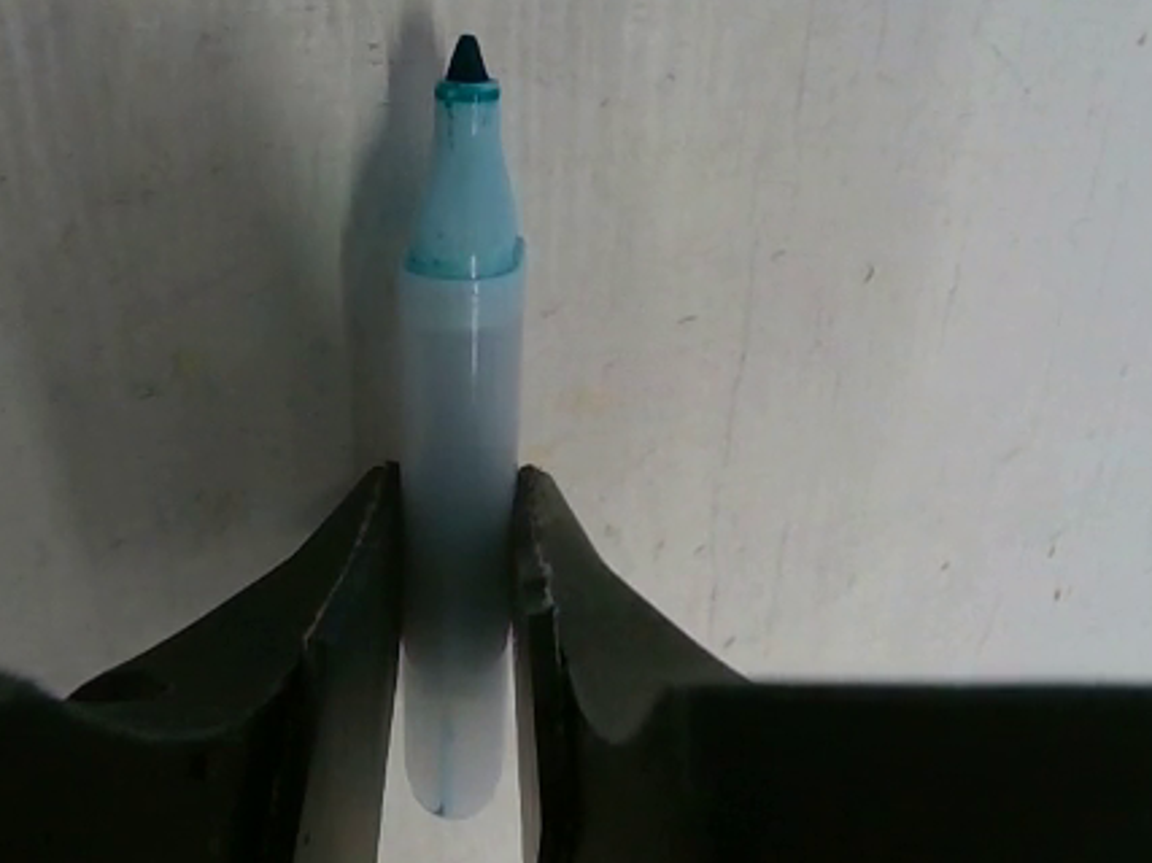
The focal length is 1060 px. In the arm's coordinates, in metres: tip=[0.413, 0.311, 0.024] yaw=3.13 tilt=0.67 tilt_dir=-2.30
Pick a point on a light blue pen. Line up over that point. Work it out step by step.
Light blue pen: at (462, 279)
Spot straight below the gripper: (458, 492)
Error right in the picture ≈ -0.004 m
Error up in the picture ≈ 0.035 m
Picture right, in the arm's axes = (cos(yaw), sin(yaw)) = (cos(3.13), sin(3.13)) = (-1.000, 0.012)
Picture up, in the arm's axes = (-sin(yaw), cos(yaw)) = (-0.012, -1.000)
Move = error right × picture right + error up × picture up = -0.004 × (-1.000, 0.012) + 0.035 × (-0.012, -1.000) = (0.004, -0.035) m
Goal = tip + move = (0.413, 0.311) + (0.004, -0.035) = (0.417, 0.276) m
Length of the move = √(0.004² + (-0.035)²) = 0.035 m
Lined up to begin with (within 0.02 m)? 0.035 ≥ 0.02, so no
